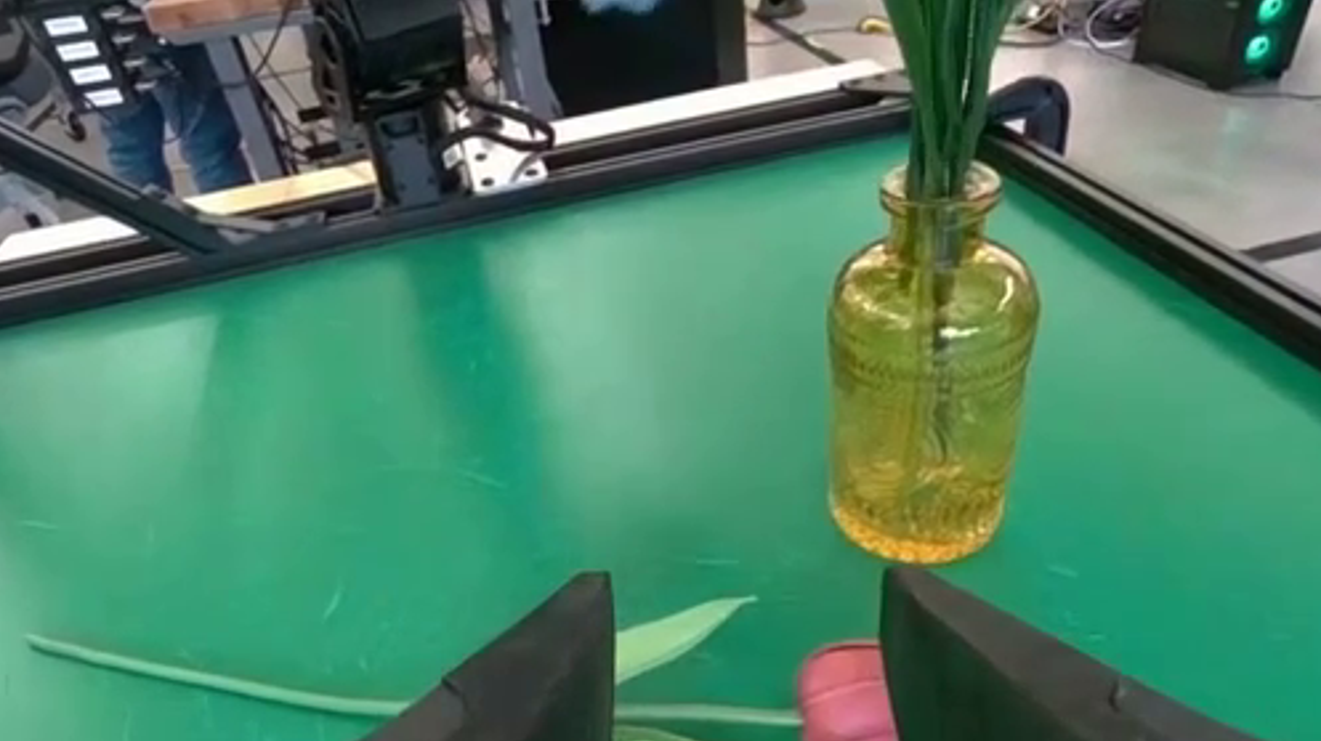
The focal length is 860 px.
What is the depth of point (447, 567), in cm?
33.4
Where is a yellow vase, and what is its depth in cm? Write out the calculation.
Position in the image: (934, 394)
Opposite edges: (830, 363), (1027, 363)
Apparent span = 1027 - 830 = 197 px
Actual span ≈ 5.2 cm
Distance from the camera = focal length * actual span / apparent span = 860 * 5.2 / 197 = 22.7 cm
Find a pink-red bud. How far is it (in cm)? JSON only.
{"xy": [849, 705], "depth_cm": 23.5}
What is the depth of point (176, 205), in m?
0.551
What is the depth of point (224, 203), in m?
0.661
